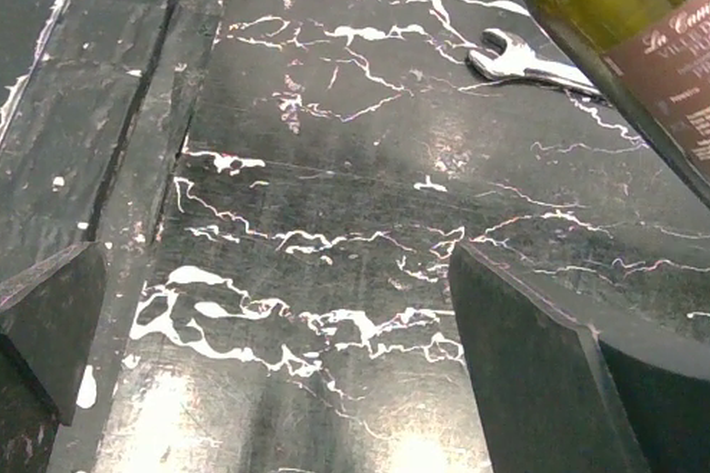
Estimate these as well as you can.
<question>Because of the metal spanner, which side of the frame is the risky lane, left or right?
1. right
2. left</question>
<answer>1</answer>
<question>From the camera's view, which way should the gripper move to reach the metal spanner: left or right?
1. right
2. left</question>
<answer>1</answer>
<question>If a lamp at the camera lit two equally pale objects, which would get more light, the wine bottle at column 700, row 10 or the metal spanner?
1. the wine bottle
2. the metal spanner</question>
<answer>1</answer>
